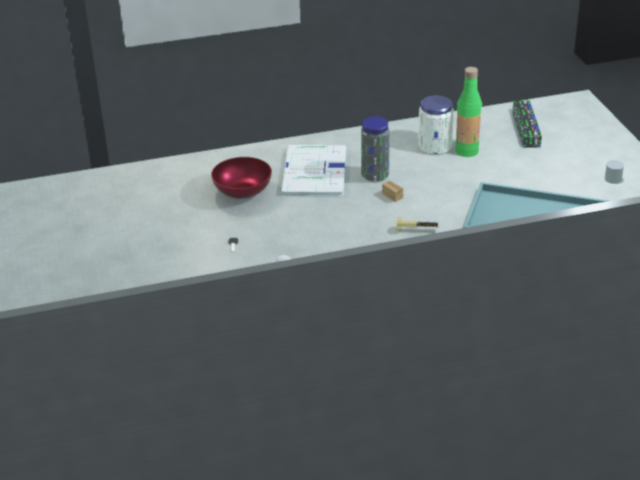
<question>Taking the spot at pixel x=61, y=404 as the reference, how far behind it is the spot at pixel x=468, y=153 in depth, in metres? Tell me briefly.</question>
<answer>Around 0.86 metres deeper.</answer>
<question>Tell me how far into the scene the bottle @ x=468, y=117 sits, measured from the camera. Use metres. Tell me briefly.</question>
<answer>Approximately 2.88 metres.</answer>
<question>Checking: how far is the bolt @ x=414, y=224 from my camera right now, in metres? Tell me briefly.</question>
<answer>About 2.67 metres.</answer>
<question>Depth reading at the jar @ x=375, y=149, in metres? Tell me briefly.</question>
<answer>Roughly 2.80 metres from the viewpoint.</answer>
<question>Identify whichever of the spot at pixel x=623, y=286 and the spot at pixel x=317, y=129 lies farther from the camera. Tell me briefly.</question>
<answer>The spot at pixel x=317, y=129 is further.</answer>
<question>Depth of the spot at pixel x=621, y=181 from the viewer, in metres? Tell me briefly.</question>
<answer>Close to 2.83 metres.</answer>
